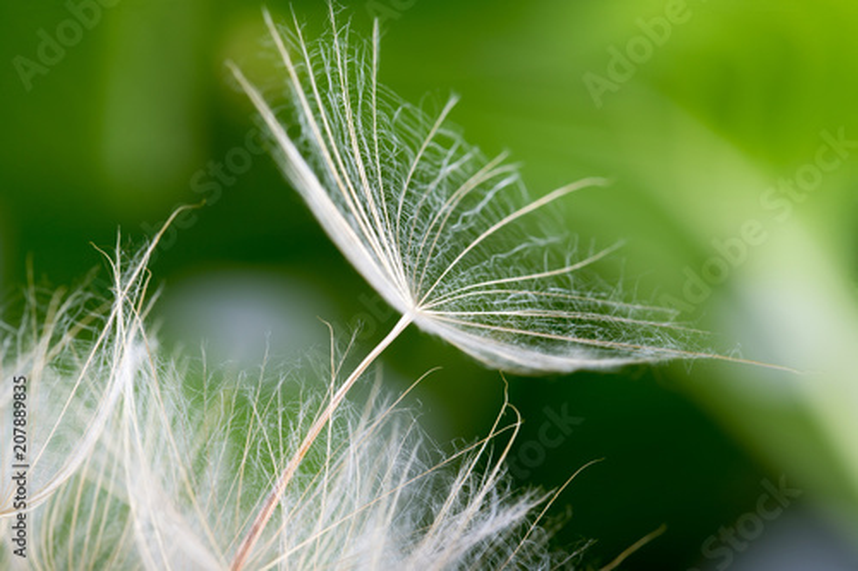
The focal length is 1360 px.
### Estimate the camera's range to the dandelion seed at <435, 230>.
6.8cm or so.

